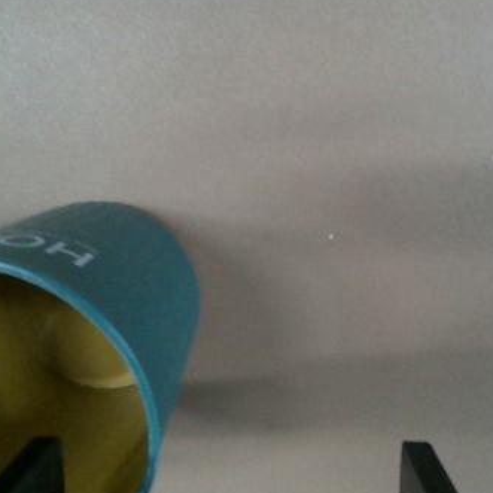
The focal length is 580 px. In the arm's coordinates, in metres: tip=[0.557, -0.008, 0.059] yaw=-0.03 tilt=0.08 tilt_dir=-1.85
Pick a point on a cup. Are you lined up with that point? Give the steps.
Cup: pixel (115, 277)
Going straight down, the gripper lands at: (248, 366)
Error right in the image ≈ -0.029 m
Error up in the image ≈ 0.054 m
Image right, in the arm's axes = (cos(yaw), sin(yaw)) = (cos(-0.03), sin(-0.03)) = (1.000, -0.030)
Image up, in the arm's axes = (-sin(yaw), cos(yaw)) = (0.030, 1.000)
Move = error right × image right + error up × image up = -0.029 × (1.000, -0.030) + 0.054 × (0.030, 1.000) = (-0.027, 0.055) m
Target = tip + move = (0.557, -0.008) + (-0.027, 0.055) = (0.530, 0.047) m
Distance to move = √((-0.027)² + 0.055²) = 0.061 m
Lined up (within 0.02 m)? 0.061 ≥ 0.02, so no
